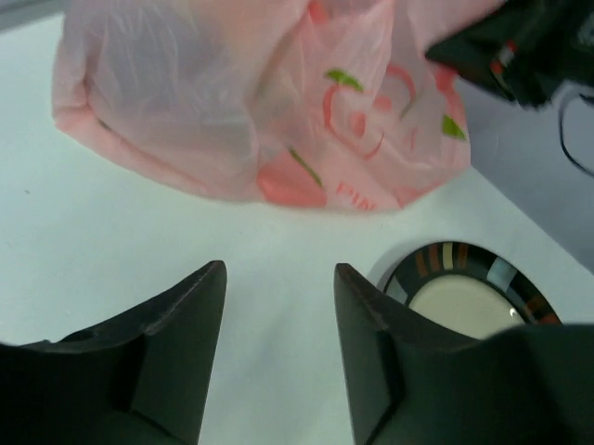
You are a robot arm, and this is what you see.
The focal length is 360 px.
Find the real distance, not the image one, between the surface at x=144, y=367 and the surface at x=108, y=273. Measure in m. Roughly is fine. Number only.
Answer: 0.21
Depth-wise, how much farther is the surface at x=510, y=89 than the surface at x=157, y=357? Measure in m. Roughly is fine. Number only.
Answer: 0.18
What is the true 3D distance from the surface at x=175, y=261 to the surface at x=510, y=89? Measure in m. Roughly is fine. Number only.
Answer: 0.28
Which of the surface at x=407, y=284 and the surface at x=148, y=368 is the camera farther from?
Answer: surface at x=407, y=284
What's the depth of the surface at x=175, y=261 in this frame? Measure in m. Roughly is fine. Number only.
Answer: 0.28
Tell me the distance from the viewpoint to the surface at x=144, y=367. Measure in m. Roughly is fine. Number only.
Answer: 0.07
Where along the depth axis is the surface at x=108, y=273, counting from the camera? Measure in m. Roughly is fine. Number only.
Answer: 0.26
